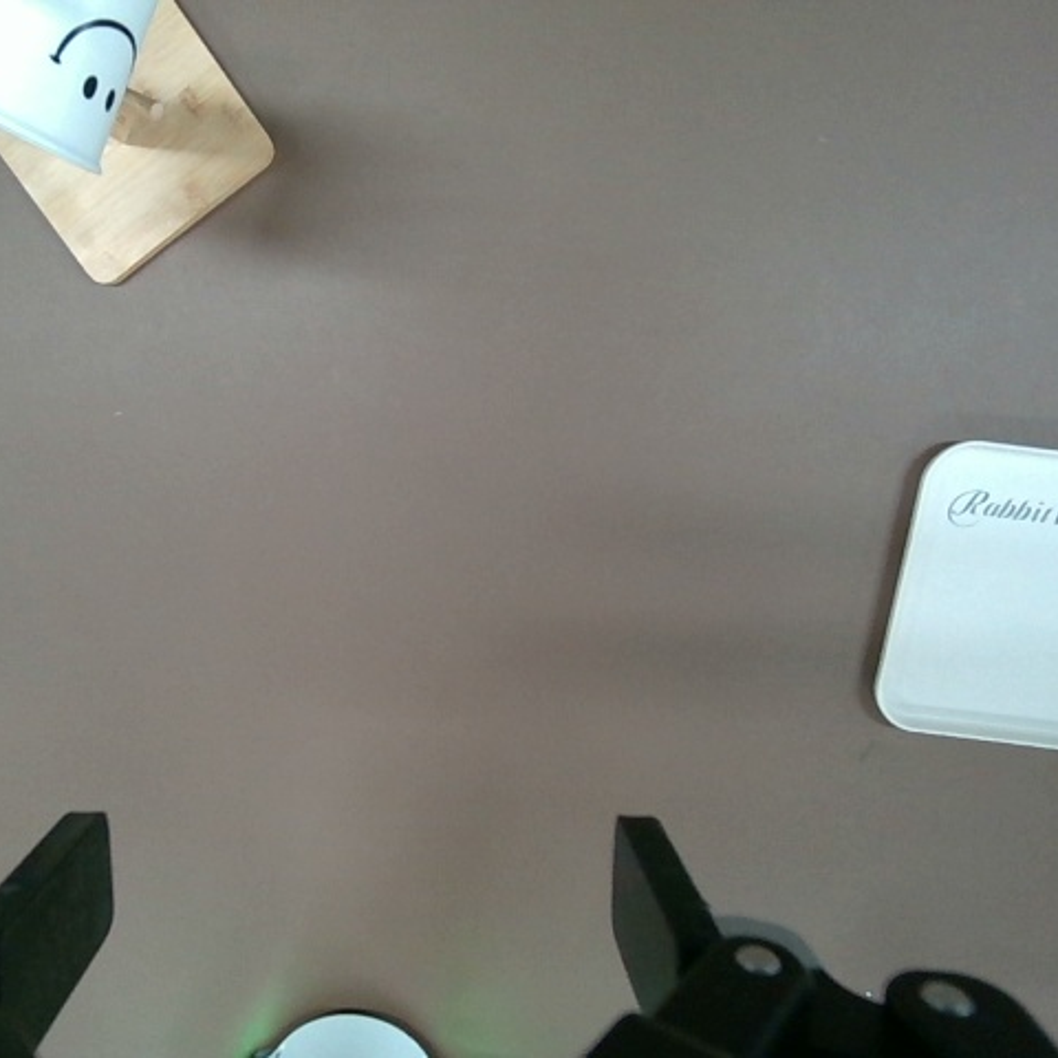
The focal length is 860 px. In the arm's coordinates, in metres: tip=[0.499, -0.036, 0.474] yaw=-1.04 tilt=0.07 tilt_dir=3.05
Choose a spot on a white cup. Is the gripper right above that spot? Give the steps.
White cup: pixel (40, 67)
Spot straight below the gripper: (428, 530)
Offset right in the image ≈ -0.140 m
Offset up in the image ≈ 0.224 m
Image right, in the arm's axes = (cos(yaw), sin(yaw)) = (cos(-1.04), sin(-1.04)) = (0.506, -0.862)
Image up, in the arm's axes = (-sin(yaw), cos(yaw)) = (0.862, 0.506)
Move = offset right * image right + offset up * image up = -0.140 * (0.506, -0.862) + 0.224 * (0.862, 0.506) = (0.122, 0.234) m
Goal = tip + move = (0.499, -0.036) + (0.122, 0.234) = (0.621, 0.198) m
Distance to move = sqrt(0.122^2 + 0.234^2) = 0.264 m
Lined up (within 0.02 m)? 0.264 >= 0.02, so no
